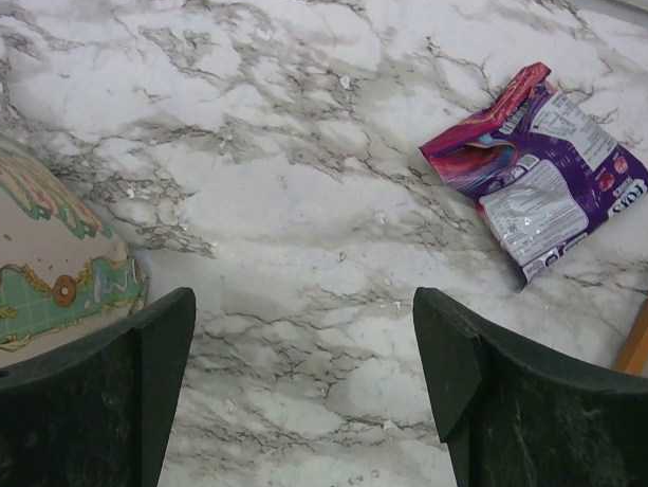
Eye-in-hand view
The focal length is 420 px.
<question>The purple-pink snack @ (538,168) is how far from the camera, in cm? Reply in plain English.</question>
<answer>From the viewpoint of this photo, the purple-pink snack @ (538,168) is 29.0 cm away.</answer>
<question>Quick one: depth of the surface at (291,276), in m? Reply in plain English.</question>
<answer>The surface at (291,276) is at a depth of 0.333 m.</answer>
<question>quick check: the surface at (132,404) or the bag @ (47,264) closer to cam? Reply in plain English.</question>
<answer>Between the bag @ (47,264) and the surface at (132,404), the nearer to the camera turns out to be the surface at (132,404).</answer>
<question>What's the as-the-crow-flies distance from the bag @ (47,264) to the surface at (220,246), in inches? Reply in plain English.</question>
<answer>A string stretched from the bag @ (47,264) to the surface at (220,246) would measure 5.2 in.</answer>
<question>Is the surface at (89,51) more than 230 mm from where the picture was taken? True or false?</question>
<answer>true</answer>
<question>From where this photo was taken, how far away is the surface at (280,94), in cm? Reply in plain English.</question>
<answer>The distance from the camera to the surface at (280,94) is 35.7 cm.</answer>
